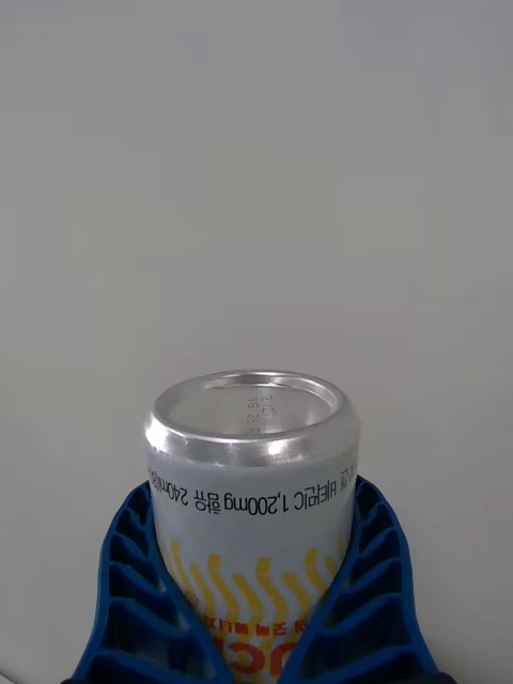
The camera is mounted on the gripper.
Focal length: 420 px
Operator: Estimate the distance between the camera and pixel 249,171.
Robot: 10.5 inches
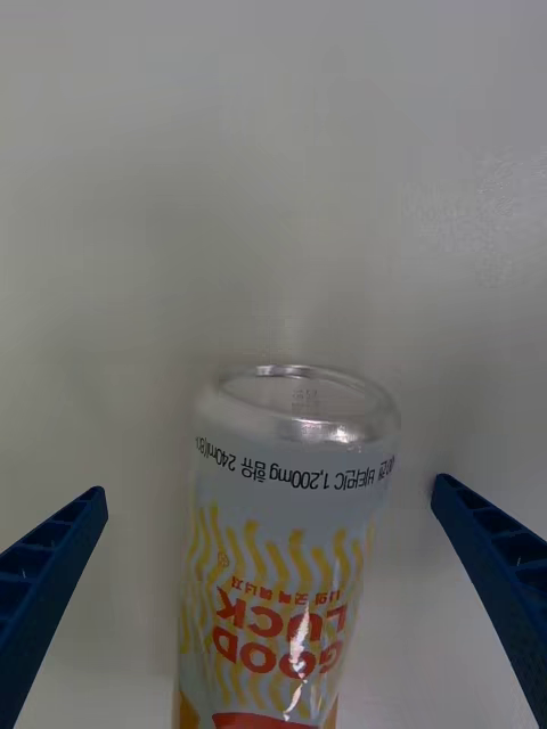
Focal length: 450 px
Operator: Estimate the distance between the camera and the orange-and-white can at pixel 292,548.
Robot: 3.8 inches
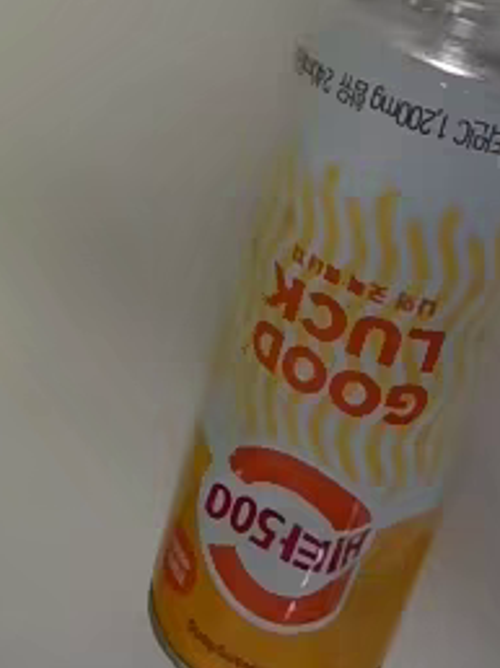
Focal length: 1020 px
Operator: Estimate the distance between the camera and the orange-and-white can at pixel 369,337.
Robot: 6.4 inches
